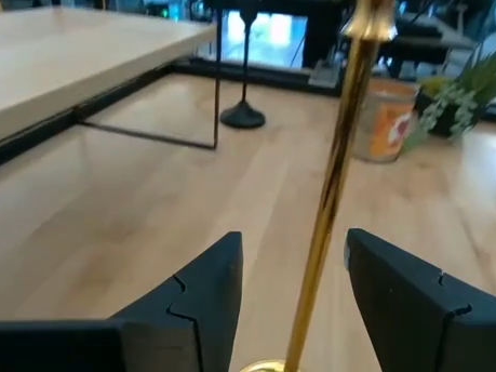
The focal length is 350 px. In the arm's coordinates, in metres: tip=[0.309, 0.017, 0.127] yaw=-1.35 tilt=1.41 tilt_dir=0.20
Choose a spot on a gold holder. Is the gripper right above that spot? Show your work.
Gold holder: at (369, 27)
Spot straight below the gripper: below the picture
Offset right in the picture ~ 0.007 m
Offset up in the picture ~ -0.004 m
Picture right, in the arm's axes = (cos(yaw), sin(yaw)) = (cos(-1.35), sin(-1.35)) = (0.219, -0.976)
Picture up, in the arm's axes = (-sin(yaw), cos(yaw)) = (0.976, 0.219)
Move = offset right * picture right + offset up * picture up = 0.007 * (0.219, -0.976) + (-0.004) * (0.976, 0.219) = (-0.002, -0.008) m
Target = tip + move = (0.309, 0.017) + (-0.002, -0.008) = (0.307, 0.009) m
Length of the move = sqrt((-0.002)**2 + (-0.008)**2) = 0.008 m
Lined up (within 0.02 m)? 0.008 < 0.02, so yes
